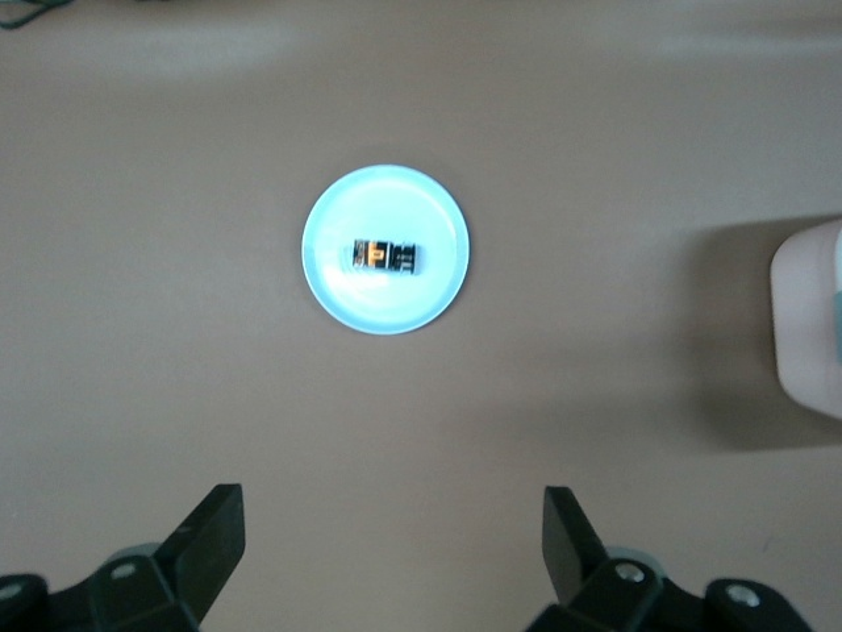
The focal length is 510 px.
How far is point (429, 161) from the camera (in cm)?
57.9
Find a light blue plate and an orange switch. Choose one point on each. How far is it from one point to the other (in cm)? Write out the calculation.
Light blue plate: pixel (336, 282), depth ≈ 57.8 cm
Orange switch: pixel (384, 257), depth ≈ 54.5 cm
Gap across the image ≈ 6.3 cm
Depth gap = 57.8 − 54.5 = 3.3 cm
Total distance = √(gap across the image² + depth gap²) = √(6.3² + 3.3²) = 7.1 cm
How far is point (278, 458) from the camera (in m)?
0.59
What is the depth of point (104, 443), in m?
0.60
